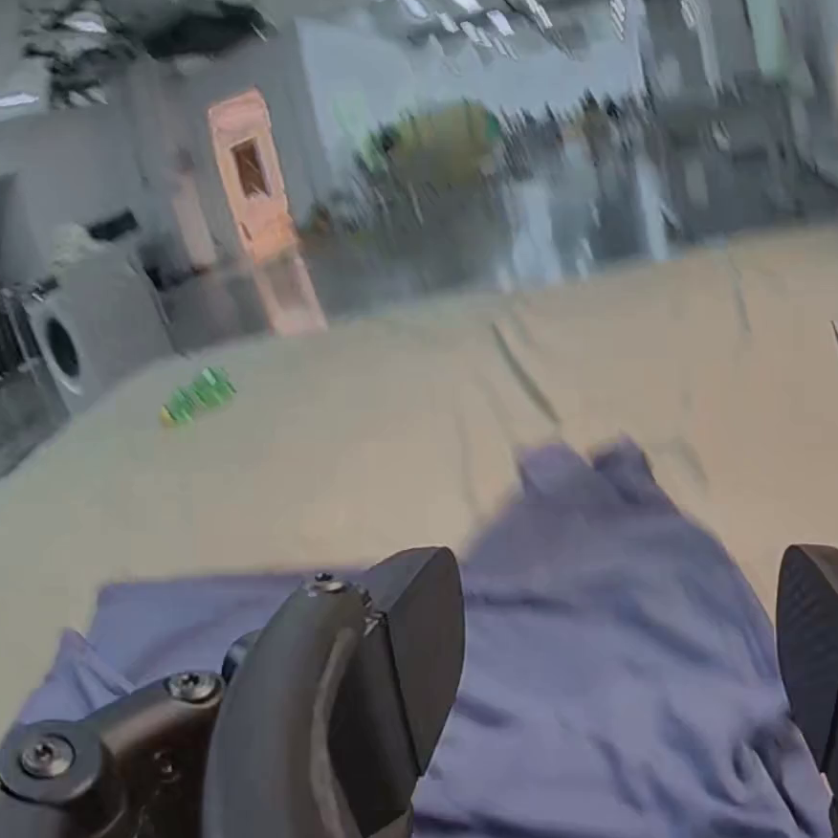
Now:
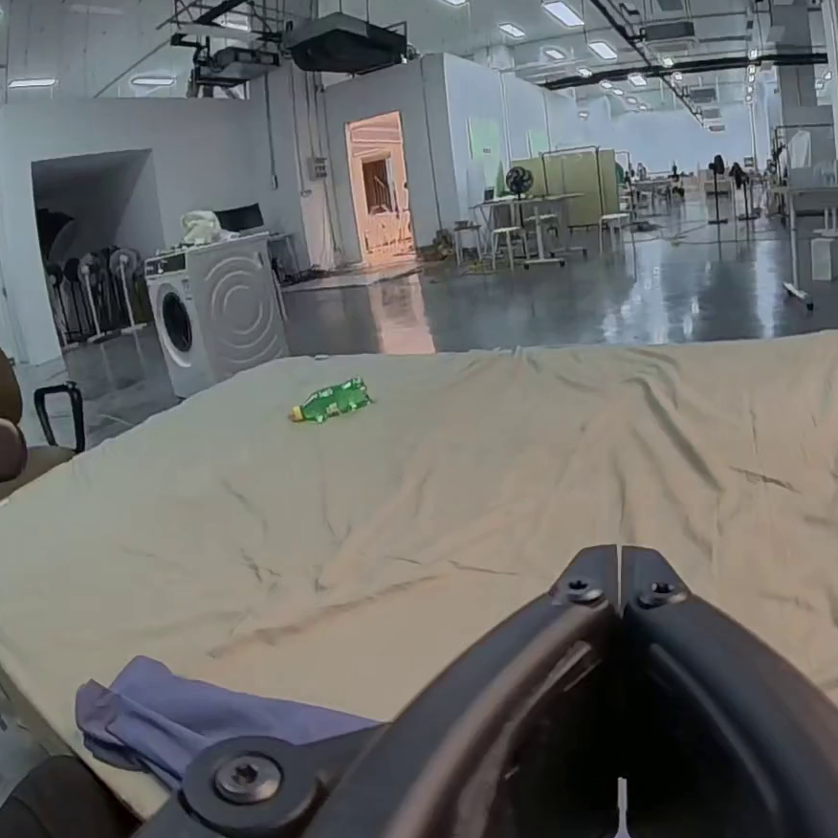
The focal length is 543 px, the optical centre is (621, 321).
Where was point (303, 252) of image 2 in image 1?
[183, 251]
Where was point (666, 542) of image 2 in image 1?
[504, 489]
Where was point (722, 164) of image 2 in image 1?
[595, 100]
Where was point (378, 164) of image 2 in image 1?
[248, 146]
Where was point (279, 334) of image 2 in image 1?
[163, 340]
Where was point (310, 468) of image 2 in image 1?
[179, 469]
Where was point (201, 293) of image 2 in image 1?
[79, 311]
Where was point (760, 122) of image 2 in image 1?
[630, 54]
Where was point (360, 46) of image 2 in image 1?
[214, 27]
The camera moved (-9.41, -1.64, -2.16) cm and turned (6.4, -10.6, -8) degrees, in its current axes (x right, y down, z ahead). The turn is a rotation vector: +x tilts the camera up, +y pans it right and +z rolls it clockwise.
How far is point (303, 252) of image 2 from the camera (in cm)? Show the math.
Same point in image 1: (183, 251)
Lens distortion: too large to triangulate
Estimated depth ≈ 697.8 cm
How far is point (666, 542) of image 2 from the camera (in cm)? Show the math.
Same point in image 1: (504, 489)
Lens distortion: too large to triangulate
Estimated depth ≈ 53.8 cm
